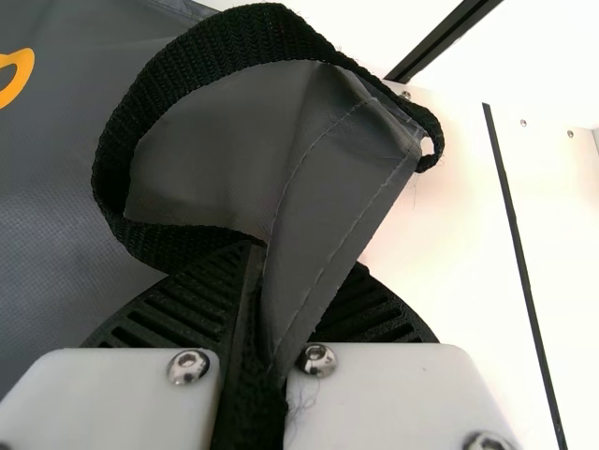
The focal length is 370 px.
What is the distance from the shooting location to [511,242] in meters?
0.523

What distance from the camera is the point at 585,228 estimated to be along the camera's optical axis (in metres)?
0.615

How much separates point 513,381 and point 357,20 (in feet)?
1.553

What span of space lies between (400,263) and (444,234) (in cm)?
8.6

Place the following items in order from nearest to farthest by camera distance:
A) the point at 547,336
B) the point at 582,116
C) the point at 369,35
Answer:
1. the point at 369,35
2. the point at 547,336
3. the point at 582,116

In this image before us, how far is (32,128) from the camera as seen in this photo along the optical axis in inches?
9.55

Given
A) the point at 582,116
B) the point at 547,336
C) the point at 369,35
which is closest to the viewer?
the point at 369,35

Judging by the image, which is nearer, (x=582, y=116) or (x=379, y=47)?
(x=379, y=47)

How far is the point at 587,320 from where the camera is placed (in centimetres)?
55.1

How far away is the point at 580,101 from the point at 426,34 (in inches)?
14.58

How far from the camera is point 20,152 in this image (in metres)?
0.236

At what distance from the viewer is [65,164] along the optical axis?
0.243 metres

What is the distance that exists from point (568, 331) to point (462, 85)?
390mm

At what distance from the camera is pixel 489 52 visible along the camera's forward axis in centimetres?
46.6

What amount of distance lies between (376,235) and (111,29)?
324mm

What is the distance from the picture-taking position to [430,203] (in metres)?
0.475

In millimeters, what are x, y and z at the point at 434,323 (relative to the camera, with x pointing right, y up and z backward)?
(159, -123, -427)

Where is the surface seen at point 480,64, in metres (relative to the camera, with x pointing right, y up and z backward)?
(0.244, 0.209, -0.488)

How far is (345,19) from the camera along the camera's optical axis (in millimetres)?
395

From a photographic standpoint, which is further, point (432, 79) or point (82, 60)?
point (432, 79)

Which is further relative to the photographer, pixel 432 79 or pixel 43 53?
pixel 432 79

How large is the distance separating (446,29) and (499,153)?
23.6 centimetres

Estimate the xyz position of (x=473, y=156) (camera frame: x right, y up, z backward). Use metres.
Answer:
(0.256, 0.093, -0.536)
